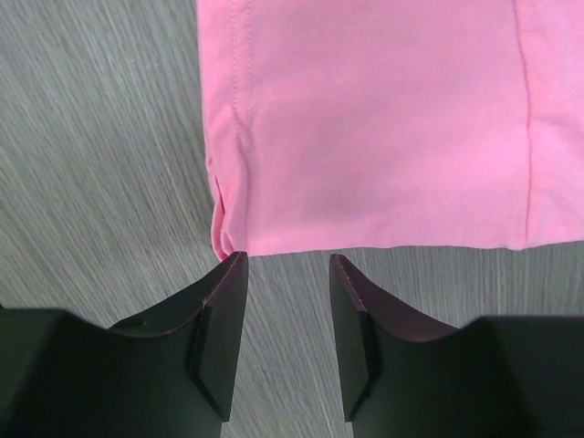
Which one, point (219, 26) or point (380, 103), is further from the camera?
point (380, 103)

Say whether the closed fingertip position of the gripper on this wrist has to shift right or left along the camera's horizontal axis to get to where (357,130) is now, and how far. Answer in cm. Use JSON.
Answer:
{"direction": "right", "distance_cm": 3.4}

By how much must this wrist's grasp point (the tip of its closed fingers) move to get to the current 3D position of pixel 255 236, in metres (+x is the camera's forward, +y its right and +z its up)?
(0.041, -0.017, 0.008)

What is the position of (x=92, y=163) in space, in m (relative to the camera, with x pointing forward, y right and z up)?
(0.168, -0.095, 0.026)

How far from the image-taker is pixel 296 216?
0.19 m

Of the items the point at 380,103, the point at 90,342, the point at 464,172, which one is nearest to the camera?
the point at 90,342

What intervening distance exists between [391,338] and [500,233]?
0.595 ft

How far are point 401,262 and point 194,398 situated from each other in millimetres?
163

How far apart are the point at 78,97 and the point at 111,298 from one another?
109 millimetres

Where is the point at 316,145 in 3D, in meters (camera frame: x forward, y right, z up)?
(0.175, 0.011, 0.036)

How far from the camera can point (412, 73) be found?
167mm

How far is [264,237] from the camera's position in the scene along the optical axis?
19.1 centimetres

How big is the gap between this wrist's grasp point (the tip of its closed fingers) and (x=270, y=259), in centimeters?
5.3

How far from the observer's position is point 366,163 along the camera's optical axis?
18.2 centimetres

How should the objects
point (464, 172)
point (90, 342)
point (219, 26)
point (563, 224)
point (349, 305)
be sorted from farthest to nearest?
1. point (563, 224)
2. point (464, 172)
3. point (219, 26)
4. point (349, 305)
5. point (90, 342)

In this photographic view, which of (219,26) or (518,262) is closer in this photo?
(219,26)

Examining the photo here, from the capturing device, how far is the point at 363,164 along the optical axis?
0.18m

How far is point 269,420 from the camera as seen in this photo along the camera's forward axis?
0.26 m

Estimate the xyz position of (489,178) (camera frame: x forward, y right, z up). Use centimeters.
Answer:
(19.4, 10.7, 2.2)

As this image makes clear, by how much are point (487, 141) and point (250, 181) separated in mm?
125

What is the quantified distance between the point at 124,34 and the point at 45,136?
0.06 metres

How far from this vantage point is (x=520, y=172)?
19.4 centimetres

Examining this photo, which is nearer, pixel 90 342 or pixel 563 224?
pixel 90 342

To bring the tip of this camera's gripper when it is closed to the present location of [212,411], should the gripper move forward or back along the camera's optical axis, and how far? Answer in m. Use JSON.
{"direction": "back", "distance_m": 0.062}

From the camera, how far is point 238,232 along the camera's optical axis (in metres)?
0.18

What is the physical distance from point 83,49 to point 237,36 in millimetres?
65

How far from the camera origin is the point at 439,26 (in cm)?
15.9
